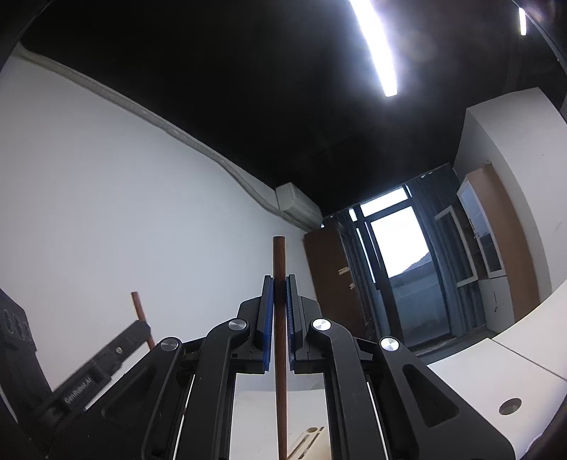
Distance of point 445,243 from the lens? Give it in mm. 2226 mm
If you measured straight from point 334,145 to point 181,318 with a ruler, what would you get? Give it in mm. 1857 mm
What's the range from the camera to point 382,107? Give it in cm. 150.6 cm
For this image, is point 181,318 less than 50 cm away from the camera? no
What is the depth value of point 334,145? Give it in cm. 190.0 cm
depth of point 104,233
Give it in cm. 64.3 cm
